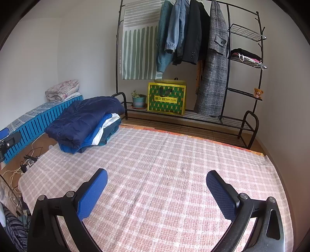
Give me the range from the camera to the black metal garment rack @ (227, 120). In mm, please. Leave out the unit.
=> 1144
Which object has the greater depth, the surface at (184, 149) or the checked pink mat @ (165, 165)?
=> surface at (184, 149)
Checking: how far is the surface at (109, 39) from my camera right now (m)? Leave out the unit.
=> 1.247
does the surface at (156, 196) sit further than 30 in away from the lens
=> Nope.
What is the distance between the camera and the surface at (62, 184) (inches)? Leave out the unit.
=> 11.8
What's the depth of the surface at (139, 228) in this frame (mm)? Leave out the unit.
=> 220
